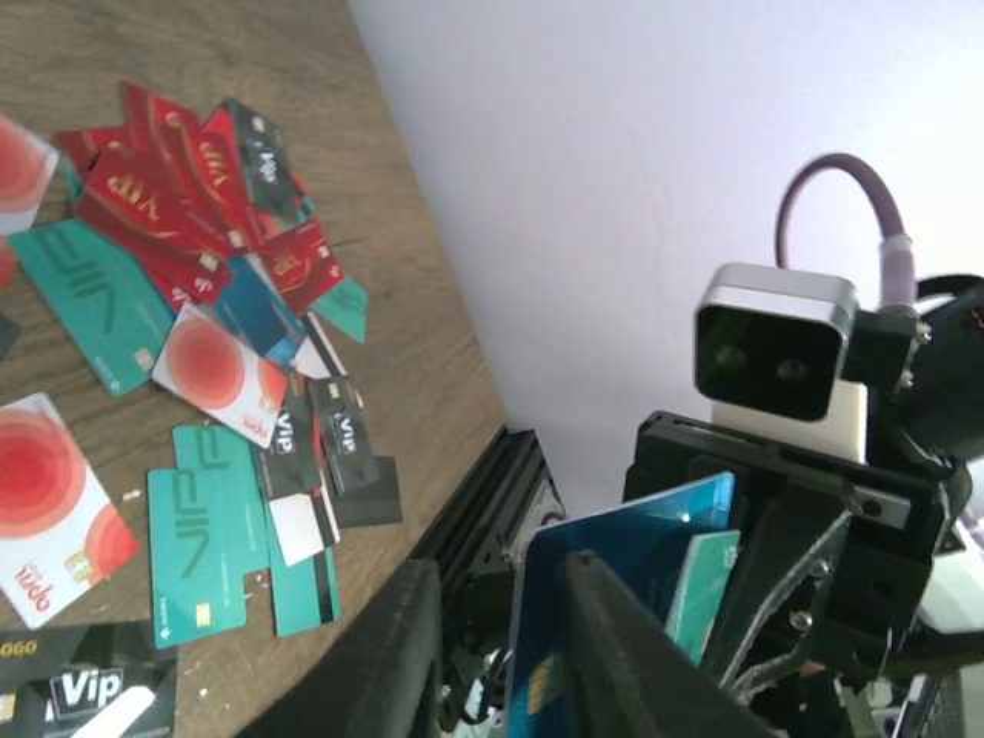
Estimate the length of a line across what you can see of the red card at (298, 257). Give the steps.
Actual size ≈ 5.4 cm
Edge pixels: (285, 232), (319, 297)
Size in pixels = √((319 − 285)² + (297 − 232)²) = 73 px
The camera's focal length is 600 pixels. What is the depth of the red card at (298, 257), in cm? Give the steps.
Depth = focal length × actual size ÷ size in pixels = 600 × 5.4 ÷ 73 = 44.4 cm
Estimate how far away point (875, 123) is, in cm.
60.2
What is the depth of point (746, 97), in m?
0.626
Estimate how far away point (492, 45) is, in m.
0.678
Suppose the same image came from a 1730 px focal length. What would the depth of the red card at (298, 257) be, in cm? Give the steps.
Depth = focal length × actual size ÷ size in pixels = 1730 × 5.4 ÷ 73 = 128.0 cm
